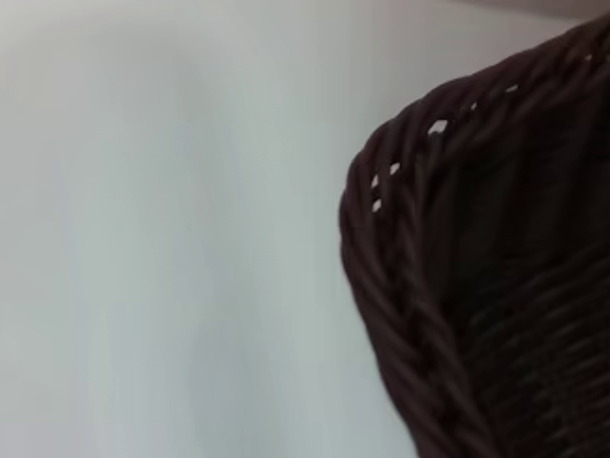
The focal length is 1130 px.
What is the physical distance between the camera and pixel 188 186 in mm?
340

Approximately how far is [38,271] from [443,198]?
0.131 m

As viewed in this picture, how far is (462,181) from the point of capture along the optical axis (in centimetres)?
26.2

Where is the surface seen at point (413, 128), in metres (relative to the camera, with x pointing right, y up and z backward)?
(0.023, 0.022, -0.244)

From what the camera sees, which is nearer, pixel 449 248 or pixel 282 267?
pixel 449 248

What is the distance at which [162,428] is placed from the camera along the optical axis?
12.53 inches

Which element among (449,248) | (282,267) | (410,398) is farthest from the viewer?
(282,267)

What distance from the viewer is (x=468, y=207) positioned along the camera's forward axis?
0.278 metres

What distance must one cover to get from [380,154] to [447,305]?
0.286ft

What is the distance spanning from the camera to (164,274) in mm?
331

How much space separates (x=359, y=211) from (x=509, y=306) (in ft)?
0.324

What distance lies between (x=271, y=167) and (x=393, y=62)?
0.171 ft

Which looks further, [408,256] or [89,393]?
[89,393]

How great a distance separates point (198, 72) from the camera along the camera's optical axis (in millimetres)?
351

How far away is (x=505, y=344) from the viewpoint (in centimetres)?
31.9

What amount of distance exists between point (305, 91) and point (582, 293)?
104 mm

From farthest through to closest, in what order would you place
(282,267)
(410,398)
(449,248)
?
(282,267) > (449,248) > (410,398)

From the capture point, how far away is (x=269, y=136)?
1.137 ft

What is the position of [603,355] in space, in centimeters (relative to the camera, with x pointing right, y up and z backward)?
(8.4, -3.6, -31.9)

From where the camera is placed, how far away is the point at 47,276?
328mm

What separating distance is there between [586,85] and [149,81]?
0.481 feet

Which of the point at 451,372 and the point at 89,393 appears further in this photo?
the point at 89,393

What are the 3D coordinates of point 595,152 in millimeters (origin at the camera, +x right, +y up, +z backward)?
(72, 19, -283)
